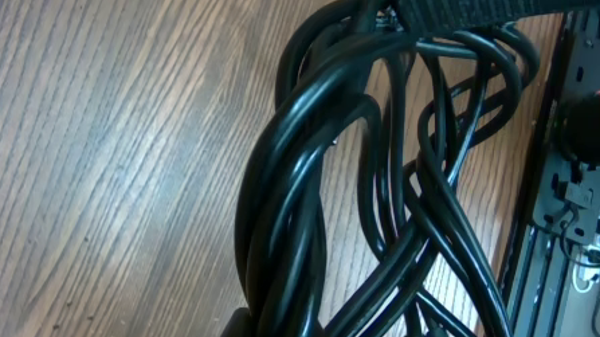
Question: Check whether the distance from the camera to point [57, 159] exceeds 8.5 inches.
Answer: Yes

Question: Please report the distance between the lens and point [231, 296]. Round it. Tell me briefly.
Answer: 13 inches or so.

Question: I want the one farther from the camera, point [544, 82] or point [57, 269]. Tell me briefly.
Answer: Point [544, 82], by depth.

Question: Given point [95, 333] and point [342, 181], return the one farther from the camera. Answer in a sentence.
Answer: I think point [342, 181].

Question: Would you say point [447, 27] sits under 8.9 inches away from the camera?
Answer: Yes

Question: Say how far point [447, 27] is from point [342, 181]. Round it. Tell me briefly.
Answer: Estimated: 10 inches.

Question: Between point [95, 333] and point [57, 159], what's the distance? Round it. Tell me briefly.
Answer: roughly 5 inches

